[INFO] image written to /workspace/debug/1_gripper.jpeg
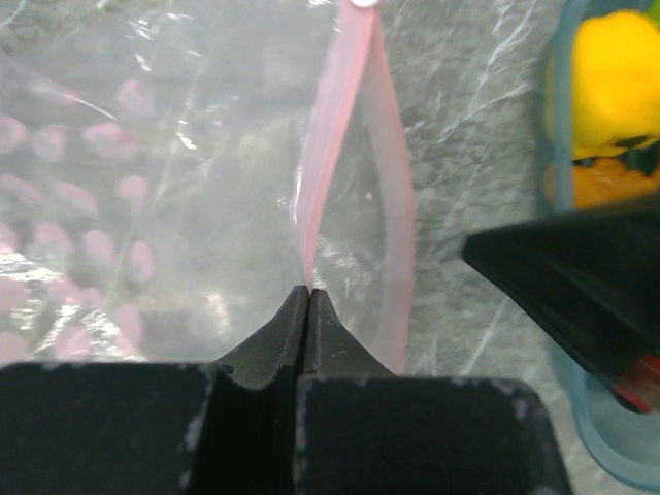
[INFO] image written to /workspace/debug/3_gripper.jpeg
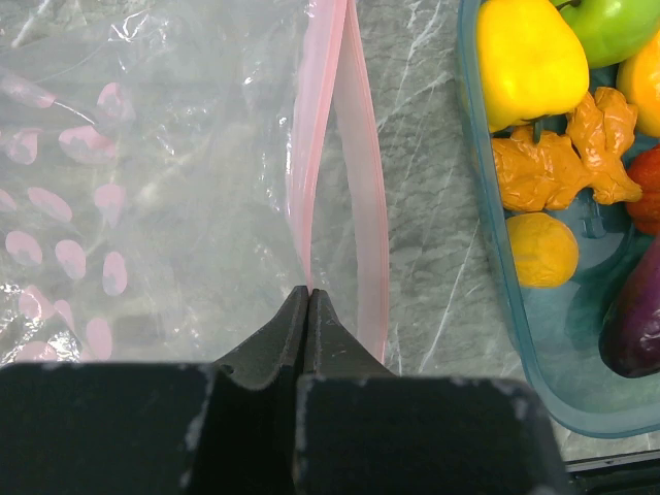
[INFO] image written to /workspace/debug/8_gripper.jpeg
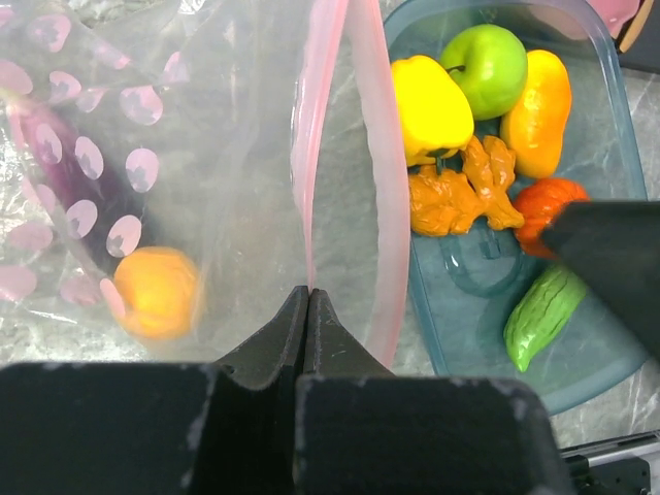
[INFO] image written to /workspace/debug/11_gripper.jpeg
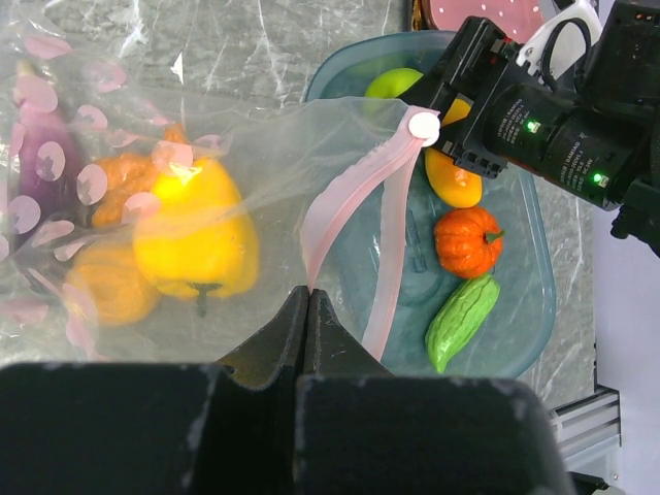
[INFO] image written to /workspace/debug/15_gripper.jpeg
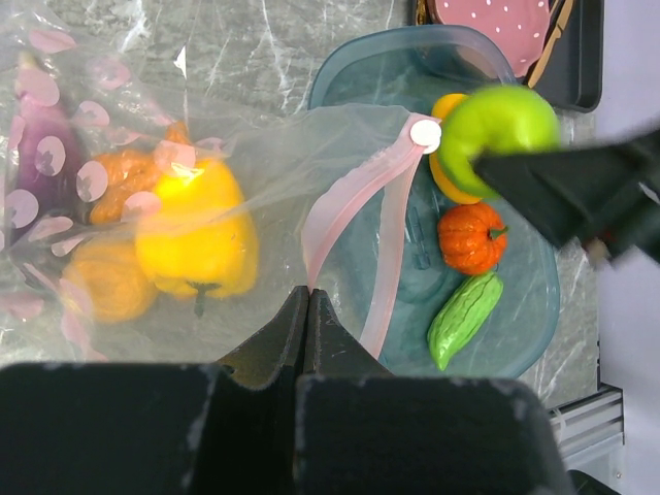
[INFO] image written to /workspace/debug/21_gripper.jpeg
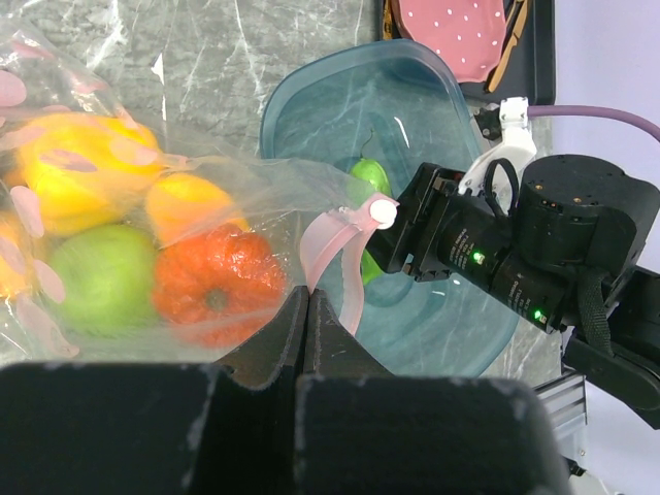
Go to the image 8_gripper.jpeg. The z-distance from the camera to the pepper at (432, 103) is 12.8 inches.
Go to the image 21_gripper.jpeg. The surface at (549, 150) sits 25.9 inches from the camera.
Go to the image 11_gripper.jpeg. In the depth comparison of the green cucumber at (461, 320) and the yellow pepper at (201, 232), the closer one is the yellow pepper.
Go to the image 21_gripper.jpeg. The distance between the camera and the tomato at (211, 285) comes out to 10.0 inches.
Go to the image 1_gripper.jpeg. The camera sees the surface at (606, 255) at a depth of 5.9 inches.
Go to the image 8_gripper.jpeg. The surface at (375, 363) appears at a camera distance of 3.2 inches.
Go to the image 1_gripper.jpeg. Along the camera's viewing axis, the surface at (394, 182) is 12.1 inches out.
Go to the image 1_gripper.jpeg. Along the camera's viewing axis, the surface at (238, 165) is 11.7 inches out.
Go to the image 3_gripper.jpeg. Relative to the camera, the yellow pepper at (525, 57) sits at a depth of 10.2 inches.
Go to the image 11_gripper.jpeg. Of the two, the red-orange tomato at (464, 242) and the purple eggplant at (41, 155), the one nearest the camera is the purple eggplant.
